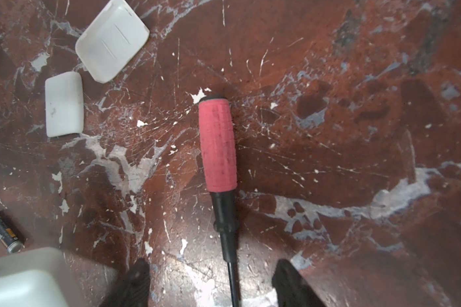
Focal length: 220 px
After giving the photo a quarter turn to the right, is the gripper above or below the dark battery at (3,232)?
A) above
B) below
B
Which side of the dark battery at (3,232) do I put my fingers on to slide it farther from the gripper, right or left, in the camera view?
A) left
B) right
B
